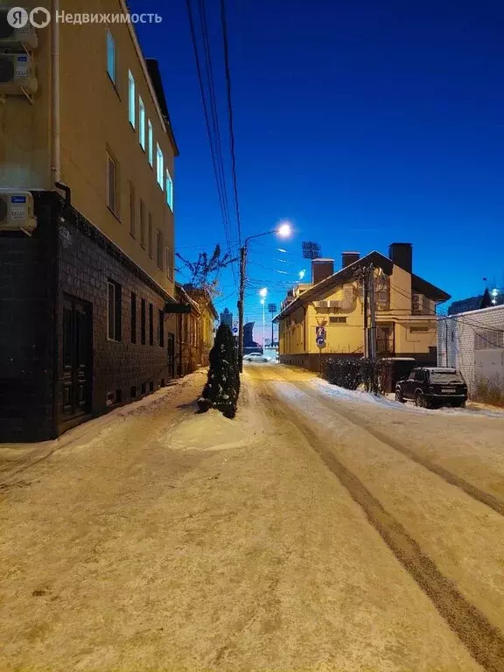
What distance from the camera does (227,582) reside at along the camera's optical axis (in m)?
3.62

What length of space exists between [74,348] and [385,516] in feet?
21.3

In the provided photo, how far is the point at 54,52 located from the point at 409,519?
28.8 feet

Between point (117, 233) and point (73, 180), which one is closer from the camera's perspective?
point (73, 180)

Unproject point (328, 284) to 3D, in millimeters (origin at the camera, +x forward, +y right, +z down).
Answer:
(39625, 6154, -4115)

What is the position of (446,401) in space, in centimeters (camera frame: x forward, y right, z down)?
(1703, 673, 225)

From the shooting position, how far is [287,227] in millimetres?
26125

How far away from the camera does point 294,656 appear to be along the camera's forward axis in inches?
110

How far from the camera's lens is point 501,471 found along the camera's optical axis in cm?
720

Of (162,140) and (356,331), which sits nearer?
(162,140)

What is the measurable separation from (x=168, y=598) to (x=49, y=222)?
6.48 metres

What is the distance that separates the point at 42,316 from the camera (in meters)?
7.93

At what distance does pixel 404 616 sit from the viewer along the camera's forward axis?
3.28 metres

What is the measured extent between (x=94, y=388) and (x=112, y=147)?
5.86 m

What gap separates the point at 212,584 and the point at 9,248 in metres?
6.45

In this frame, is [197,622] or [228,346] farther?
[228,346]

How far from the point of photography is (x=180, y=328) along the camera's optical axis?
86.1ft

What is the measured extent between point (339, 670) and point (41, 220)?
24.7ft

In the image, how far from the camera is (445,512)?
5.46 m

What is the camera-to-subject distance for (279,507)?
209 inches

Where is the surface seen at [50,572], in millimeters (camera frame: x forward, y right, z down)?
(3734, -1528, 1793)

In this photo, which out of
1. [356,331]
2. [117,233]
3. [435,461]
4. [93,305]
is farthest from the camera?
[356,331]

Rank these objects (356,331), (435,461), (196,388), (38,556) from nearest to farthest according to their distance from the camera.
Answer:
(38,556) < (435,461) < (196,388) < (356,331)
